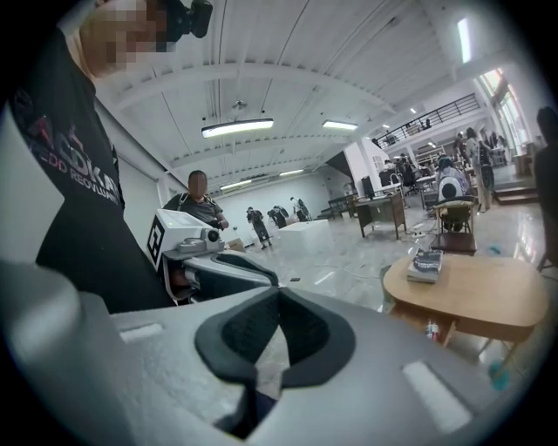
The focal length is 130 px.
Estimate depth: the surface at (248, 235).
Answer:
4.62 meters.
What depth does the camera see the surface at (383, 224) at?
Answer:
2.25 meters.
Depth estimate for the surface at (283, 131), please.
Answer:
2.90 meters.
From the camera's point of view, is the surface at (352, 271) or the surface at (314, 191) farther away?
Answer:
The surface at (314, 191).
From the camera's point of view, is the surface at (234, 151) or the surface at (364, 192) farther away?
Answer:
The surface at (364, 192).
